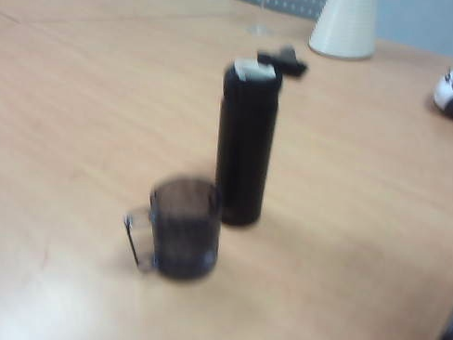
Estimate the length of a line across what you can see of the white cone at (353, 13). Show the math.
Actual span ≈ 12.8 cm
Edges: (321, 12), (376, 15)
Span in pixels = sqrt((376 - 321)^2 + (15 - 12)^2) = 55 px
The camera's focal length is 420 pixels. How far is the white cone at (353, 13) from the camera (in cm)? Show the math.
Depth = focal length * actual span / span in pixels = 420 * 12.8 / 55 = 97.7 cm
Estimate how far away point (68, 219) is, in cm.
53.8
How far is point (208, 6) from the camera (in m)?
1.342
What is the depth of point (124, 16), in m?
1.222
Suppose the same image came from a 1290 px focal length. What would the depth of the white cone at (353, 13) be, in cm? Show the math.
Depth = focal length * actual span / span in pixels = 1290 * 12.8 / 55 = 300.2 cm
